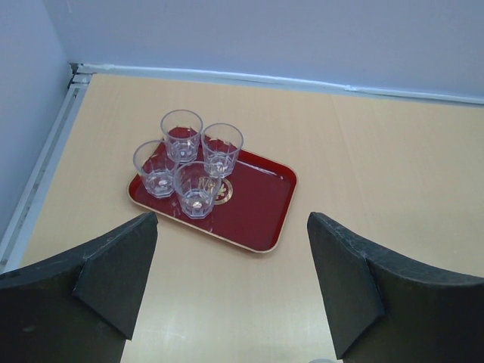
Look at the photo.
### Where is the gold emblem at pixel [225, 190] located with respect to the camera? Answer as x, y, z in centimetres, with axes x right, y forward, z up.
[-2.9, 47.8, -0.8]

